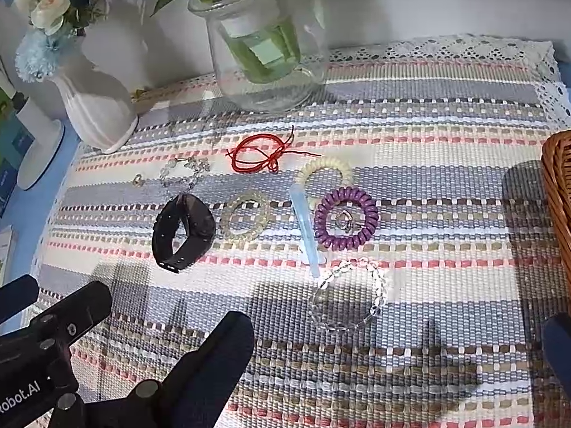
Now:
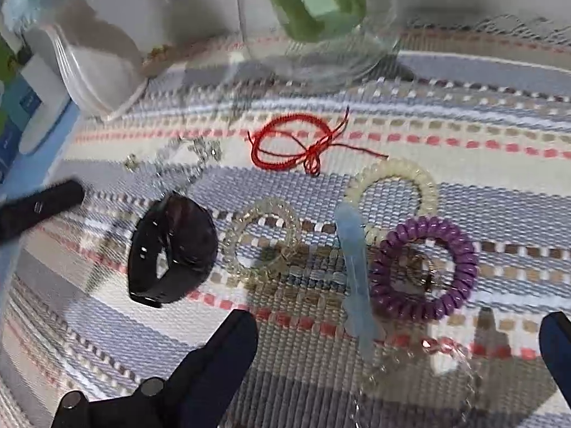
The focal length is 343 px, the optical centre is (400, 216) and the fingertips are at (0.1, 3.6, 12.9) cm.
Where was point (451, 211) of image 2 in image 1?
[362, 184]
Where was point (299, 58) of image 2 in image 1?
[257, 94]
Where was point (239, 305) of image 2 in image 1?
[233, 260]
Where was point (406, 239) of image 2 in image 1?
[333, 202]
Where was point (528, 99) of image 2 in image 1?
[417, 104]
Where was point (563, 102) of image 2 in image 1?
[443, 102]
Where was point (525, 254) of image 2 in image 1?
[411, 204]
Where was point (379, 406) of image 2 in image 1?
[325, 304]
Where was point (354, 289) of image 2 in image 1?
[305, 237]
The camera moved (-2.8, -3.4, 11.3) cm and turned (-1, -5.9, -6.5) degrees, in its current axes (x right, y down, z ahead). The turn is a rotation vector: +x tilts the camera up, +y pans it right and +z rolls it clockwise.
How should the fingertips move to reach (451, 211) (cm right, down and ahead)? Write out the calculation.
Same point in image 1: (362, 184)
Lens distortion: small
Without the rotation = (362, 184) rotated by (1, 5.9, 6.5) degrees = (402, 176)
Parallax in x = 402 - 451 = -49 px
Pixels from centre = 402 - 400 = 2 px
Depth = (focal length · move right - pixels from centre · move ahead) / parallax = (343 · (-2.8) - 2 · 11.3) / (-49) = (-960.4 - 22.6) / (-49) = -983 / (-49) = 20.1 cm
Right of the camera = (x - centre x) · depth / focal length = (451 - 400) · 20.1 / 343 = 3.0 cm
Down from the camera = (y - centre y) · depth / focal length = (211 - 216) · 20.1 / 343 = -0.3 cm
Offset = (right, down, depth) - fingertips = (3.0, -0.3, 20.1) - (0.1, 3.6, 12.9) = (2.9, -3.9, 7.2) cm
Between the fingers? no
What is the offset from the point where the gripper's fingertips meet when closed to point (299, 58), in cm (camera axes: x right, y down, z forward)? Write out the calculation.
Same point in image 1: (257, 94)
Lens distortion: too large to triangulate
Estimated depth ≈ 24.6 cm
Right of the camera ≈ -8.1 cm
Down from the camera ≈ -12.7 cm
Offset = (right, down, depth) - fingertips = (-8.1, -12.7, 24.6) - (0.1, 3.6, 12.9) = (-8.2, -16.3, 11.7) cm
Between the fingers? no
